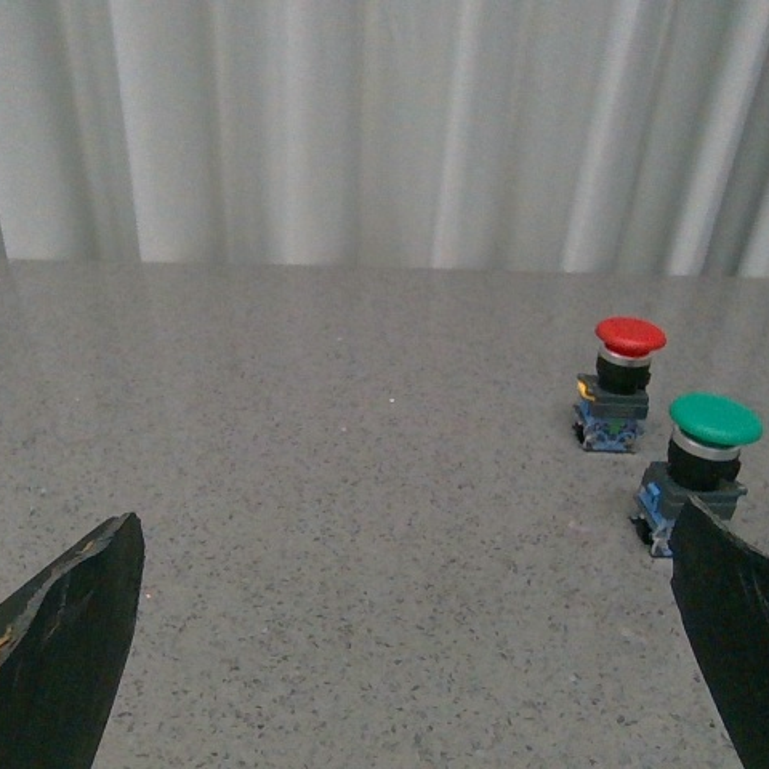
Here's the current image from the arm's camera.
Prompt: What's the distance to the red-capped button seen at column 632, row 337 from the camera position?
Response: It's 14.0 inches away.

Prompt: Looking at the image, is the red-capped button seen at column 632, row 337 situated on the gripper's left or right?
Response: right

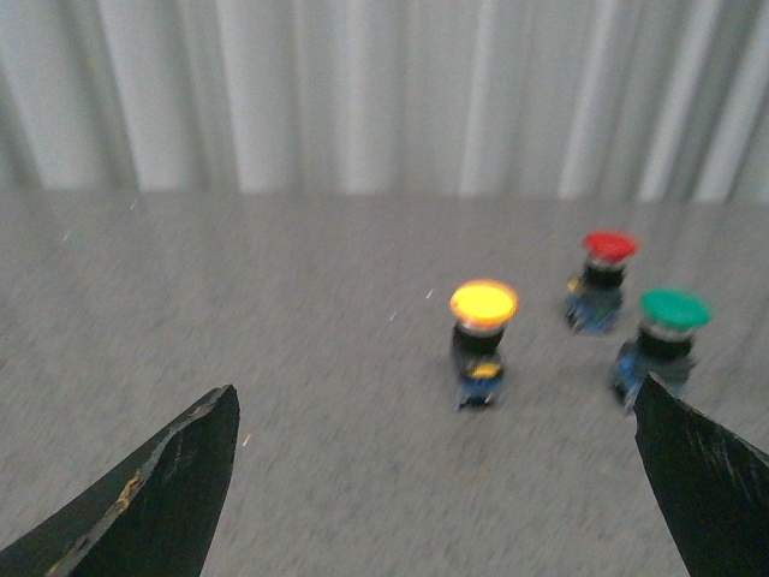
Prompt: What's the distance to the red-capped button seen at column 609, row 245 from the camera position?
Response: It's 14.0 inches away.

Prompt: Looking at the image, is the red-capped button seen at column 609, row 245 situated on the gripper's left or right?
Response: right

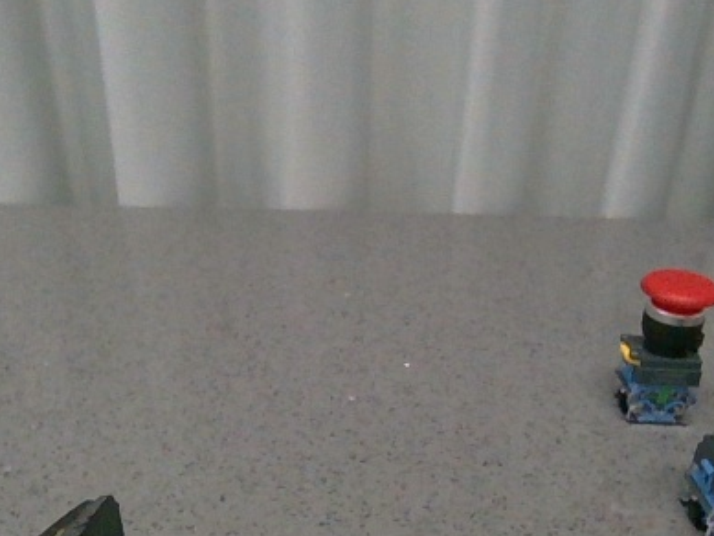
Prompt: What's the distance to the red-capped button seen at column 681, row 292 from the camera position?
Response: It's 14.0 inches away.

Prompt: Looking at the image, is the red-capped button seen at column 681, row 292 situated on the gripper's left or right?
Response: right

